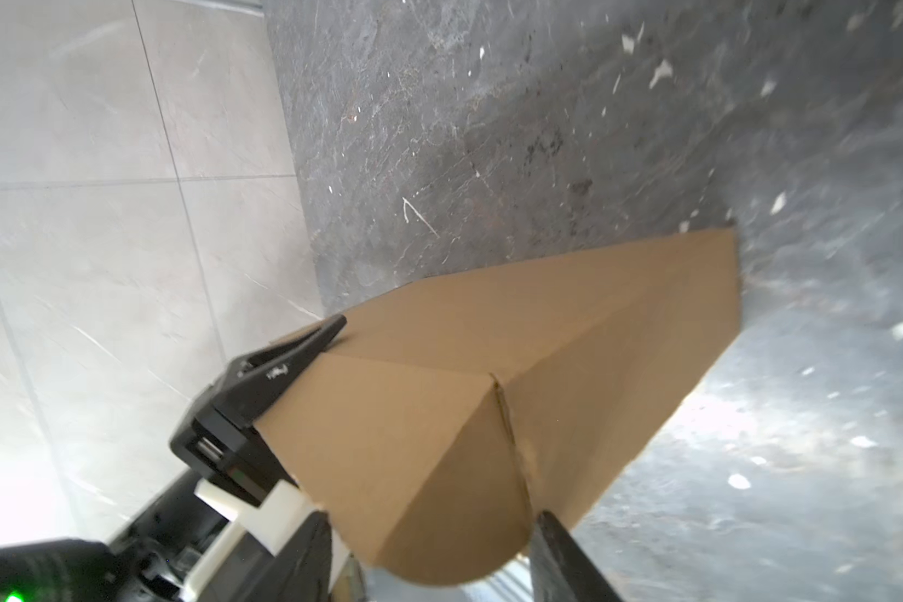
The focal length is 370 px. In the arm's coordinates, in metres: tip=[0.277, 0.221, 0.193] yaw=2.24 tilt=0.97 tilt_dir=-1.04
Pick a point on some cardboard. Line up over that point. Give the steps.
Cardboard: pixel (493, 386)
Going straight down, the gripper lands at: (710, 347)
Offset right in the picture ≈ 0.002 m
Offset up in the picture ≈ 0.034 m (as if seen from straight overhead; perspective puts the point's pixel below the landing spot)
Picture right, in the arm's axes = (cos(yaw), sin(yaw)) = (cos(2.24), sin(2.24)) = (-0.620, 0.784)
Picture up, in the arm's axes = (-sin(yaw), cos(yaw)) = (-0.784, -0.620)
Move = offset right · picture right + offset up · picture up = 0.002 · (-0.620, 0.784) + 0.034 · (-0.784, -0.620) = (-0.028, -0.020) m
New position = tip + move = (0.277, 0.221) + (-0.028, -0.020) = (0.249, 0.201) m
Length of the move = √((-0.028)² + (-0.020)²) = 0.034 m
Lined up to begin with (within 0.02 m)? 0.034 ≥ 0.02, so no
